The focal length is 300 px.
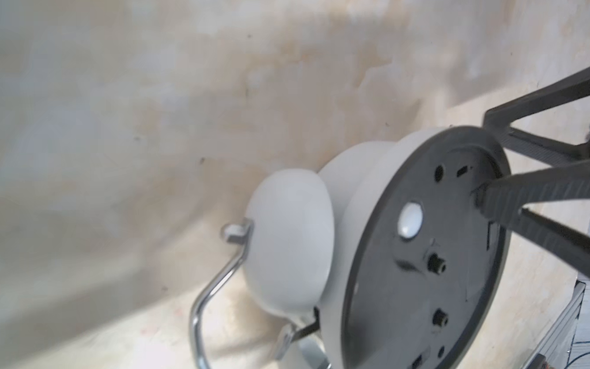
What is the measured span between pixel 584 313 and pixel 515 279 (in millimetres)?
398

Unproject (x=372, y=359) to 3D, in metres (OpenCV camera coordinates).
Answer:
(0.028, 0.059, 0.099)

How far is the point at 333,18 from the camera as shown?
0.128 metres

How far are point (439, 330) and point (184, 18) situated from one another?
0.476ft

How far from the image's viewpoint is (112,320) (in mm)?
100

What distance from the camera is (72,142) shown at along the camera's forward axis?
9.0cm

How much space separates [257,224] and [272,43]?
0.205 ft

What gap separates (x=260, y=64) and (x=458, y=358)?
0.504 ft

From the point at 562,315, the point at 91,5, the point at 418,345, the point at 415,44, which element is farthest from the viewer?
the point at 562,315

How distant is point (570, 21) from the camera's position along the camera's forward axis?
0.840ft

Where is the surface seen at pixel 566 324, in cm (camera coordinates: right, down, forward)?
(50.2, 23.9, 47.7)

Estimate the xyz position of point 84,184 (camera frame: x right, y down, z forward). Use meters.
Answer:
(-0.060, 0.001, 0.092)

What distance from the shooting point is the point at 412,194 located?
101 millimetres

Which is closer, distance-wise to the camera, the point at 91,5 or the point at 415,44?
the point at 91,5

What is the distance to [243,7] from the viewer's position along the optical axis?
4.28 inches

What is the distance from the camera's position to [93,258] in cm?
9.6

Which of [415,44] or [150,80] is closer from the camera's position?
[150,80]

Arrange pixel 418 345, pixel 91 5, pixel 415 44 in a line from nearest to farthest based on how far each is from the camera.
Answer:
pixel 91 5, pixel 418 345, pixel 415 44

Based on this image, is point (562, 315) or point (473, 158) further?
point (562, 315)

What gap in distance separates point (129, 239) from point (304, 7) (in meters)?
0.100

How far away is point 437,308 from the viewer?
4.55 inches

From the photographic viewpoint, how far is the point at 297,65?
0.402 ft
